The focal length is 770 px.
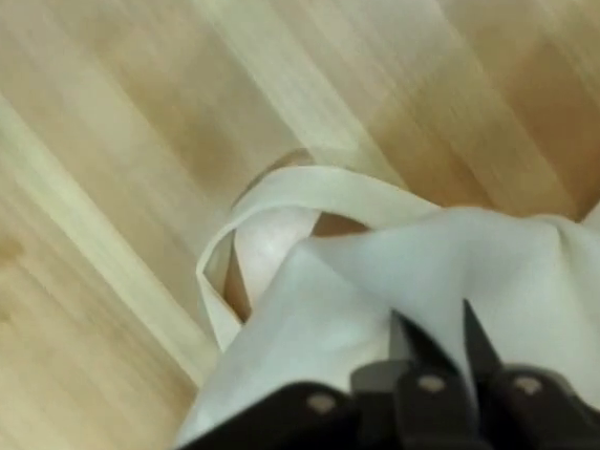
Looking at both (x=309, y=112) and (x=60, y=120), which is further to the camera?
(x=60, y=120)

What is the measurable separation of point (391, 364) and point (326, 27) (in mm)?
193

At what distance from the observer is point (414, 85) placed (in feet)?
1.026

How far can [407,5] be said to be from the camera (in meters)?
0.301

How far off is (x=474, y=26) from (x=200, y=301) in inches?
7.25

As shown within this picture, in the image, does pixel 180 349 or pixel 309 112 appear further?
pixel 180 349

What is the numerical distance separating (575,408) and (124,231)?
0.292m

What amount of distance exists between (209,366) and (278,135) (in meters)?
0.134

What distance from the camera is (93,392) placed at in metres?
0.430

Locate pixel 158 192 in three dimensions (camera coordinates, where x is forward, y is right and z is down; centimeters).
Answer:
(36.5, -6.7, -1.5)

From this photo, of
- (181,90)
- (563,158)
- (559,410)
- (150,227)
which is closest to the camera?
(559,410)

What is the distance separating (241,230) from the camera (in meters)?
0.357

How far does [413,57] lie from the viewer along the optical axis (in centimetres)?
30.9

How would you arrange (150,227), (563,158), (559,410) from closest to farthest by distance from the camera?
(559,410) < (563,158) < (150,227)

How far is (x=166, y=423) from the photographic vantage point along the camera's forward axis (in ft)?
1.394

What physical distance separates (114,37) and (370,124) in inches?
4.63

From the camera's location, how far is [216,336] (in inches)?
15.25

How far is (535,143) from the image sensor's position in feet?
1.013

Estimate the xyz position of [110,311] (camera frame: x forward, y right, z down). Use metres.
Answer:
(0.402, -0.099, 0.045)

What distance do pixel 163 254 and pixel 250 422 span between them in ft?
0.899

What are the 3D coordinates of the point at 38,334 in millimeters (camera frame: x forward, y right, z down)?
(423, -145, 61)

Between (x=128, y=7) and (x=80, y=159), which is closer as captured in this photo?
(x=128, y=7)

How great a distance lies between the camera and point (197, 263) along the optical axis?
376 millimetres
